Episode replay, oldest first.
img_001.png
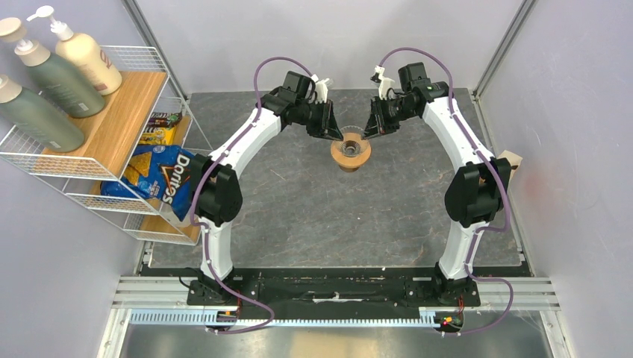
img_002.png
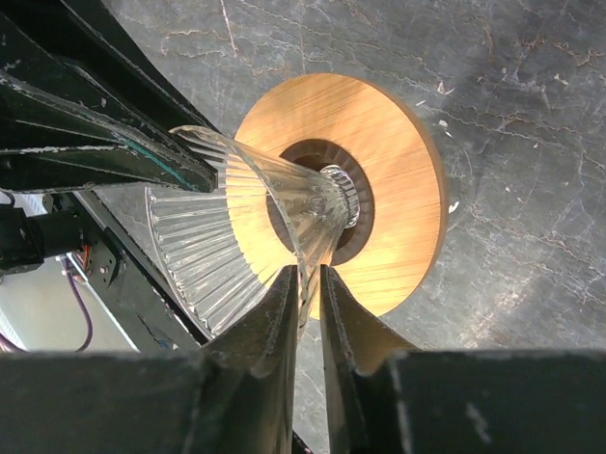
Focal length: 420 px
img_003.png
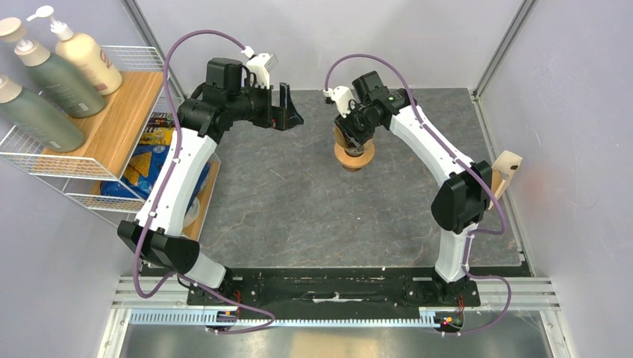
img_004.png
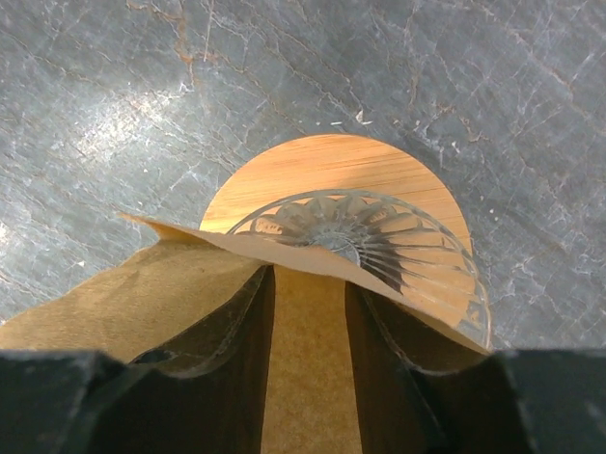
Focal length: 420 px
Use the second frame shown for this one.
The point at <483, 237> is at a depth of thirty centimetres.
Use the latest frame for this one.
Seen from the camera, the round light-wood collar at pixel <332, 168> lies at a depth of seventeen centimetres.
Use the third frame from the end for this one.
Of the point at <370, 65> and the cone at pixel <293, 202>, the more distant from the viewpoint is the point at <370, 65>.
